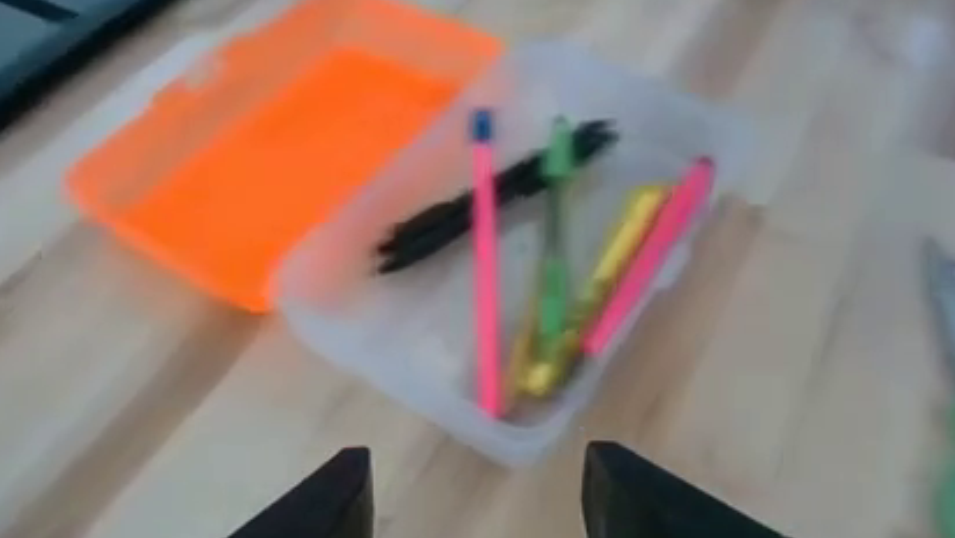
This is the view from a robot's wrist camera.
Question: Looking at a transparency of this image from its reverse side, is the orange lid to the right or left?
Answer: right

Question: Which thirds line could the orange lid reach without crossing the centre of the frame: right or left?
Answer: left

